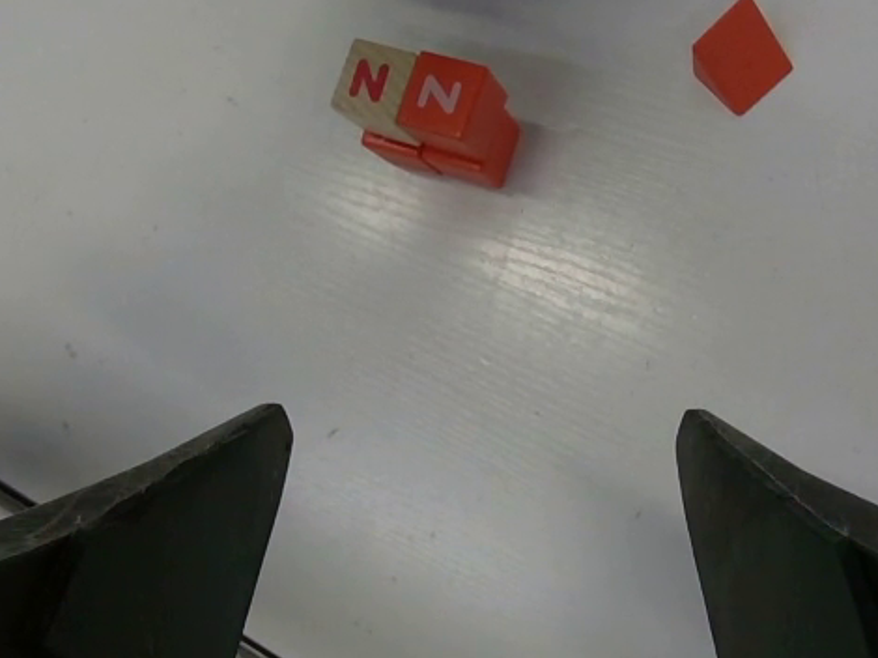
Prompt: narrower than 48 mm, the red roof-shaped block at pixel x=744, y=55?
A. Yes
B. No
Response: A.

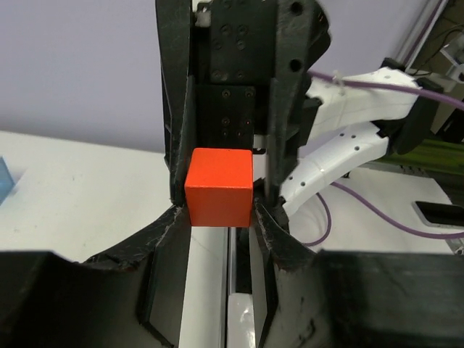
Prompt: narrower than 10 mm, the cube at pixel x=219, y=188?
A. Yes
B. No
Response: B.

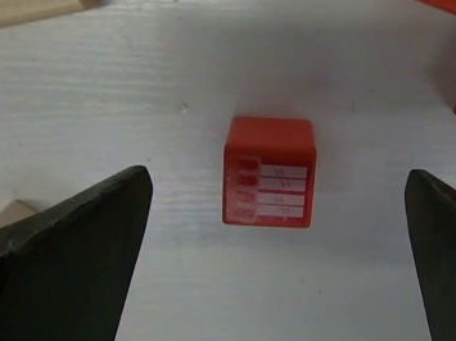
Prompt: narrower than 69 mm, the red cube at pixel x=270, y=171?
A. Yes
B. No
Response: A.

